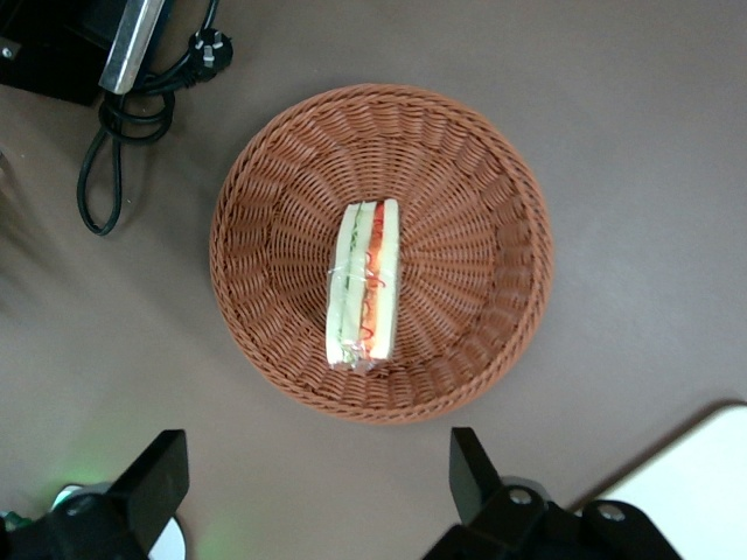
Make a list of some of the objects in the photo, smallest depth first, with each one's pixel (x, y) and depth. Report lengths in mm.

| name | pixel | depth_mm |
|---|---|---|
| wrapped sandwich | [363, 286] | 353 |
| black power cable | [209, 51] | 385 |
| brown wicker basket | [476, 242] | 411 |

